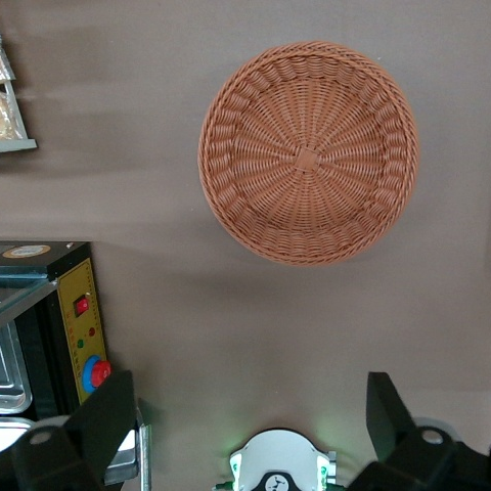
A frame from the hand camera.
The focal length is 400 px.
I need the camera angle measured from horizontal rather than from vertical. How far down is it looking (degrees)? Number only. 71
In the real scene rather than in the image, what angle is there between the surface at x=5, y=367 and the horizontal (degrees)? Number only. 9
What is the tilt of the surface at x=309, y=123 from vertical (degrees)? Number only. 89
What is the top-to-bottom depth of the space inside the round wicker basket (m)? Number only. 0.046
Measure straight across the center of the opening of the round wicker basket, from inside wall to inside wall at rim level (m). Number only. 0.275
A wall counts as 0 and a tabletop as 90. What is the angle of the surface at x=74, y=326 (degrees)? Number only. 0
